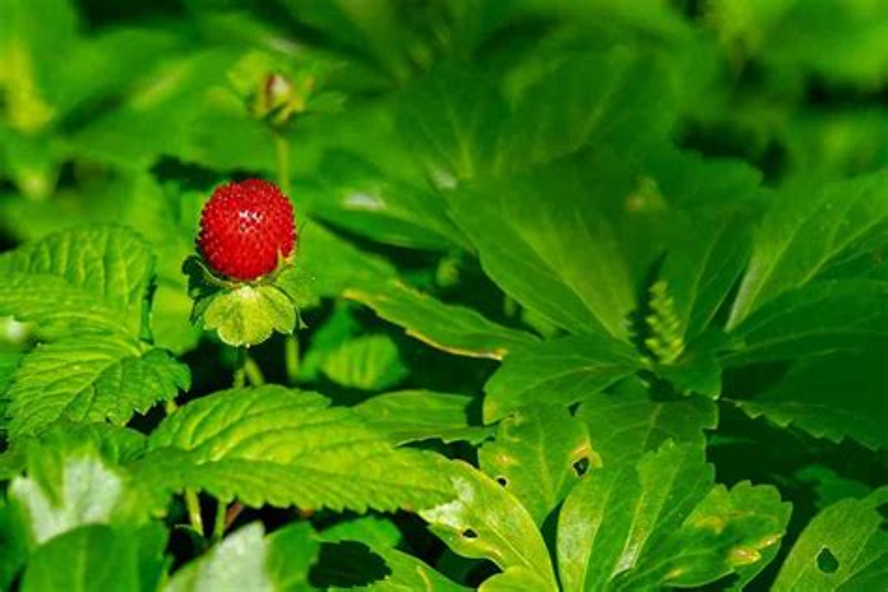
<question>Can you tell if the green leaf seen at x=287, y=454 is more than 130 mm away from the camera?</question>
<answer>Yes.</answer>
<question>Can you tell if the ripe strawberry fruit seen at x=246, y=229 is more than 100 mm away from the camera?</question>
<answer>Yes.</answer>
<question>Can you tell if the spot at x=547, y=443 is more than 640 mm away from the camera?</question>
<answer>No.</answer>
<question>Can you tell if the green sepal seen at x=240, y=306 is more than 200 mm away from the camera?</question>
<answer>Yes.</answer>
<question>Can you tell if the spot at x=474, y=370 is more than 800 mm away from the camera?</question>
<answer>No.</answer>
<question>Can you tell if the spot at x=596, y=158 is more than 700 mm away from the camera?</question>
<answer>No.</answer>
